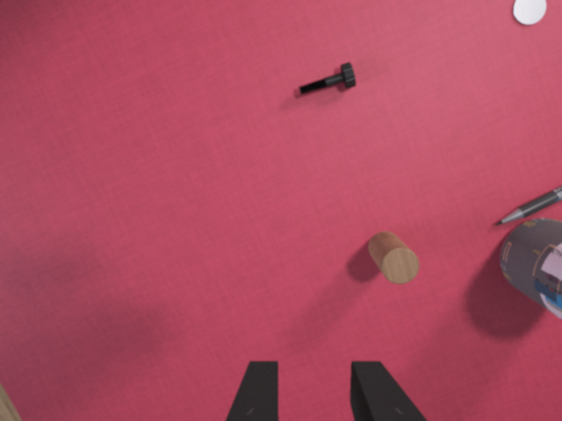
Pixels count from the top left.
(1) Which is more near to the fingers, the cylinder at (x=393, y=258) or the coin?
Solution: the cylinder
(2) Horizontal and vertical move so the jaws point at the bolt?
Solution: 37 mm to the right and 89 mm up
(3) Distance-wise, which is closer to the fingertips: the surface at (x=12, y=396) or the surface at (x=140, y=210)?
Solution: the surface at (x=140, y=210)
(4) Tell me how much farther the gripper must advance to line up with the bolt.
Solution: approximately 270 mm
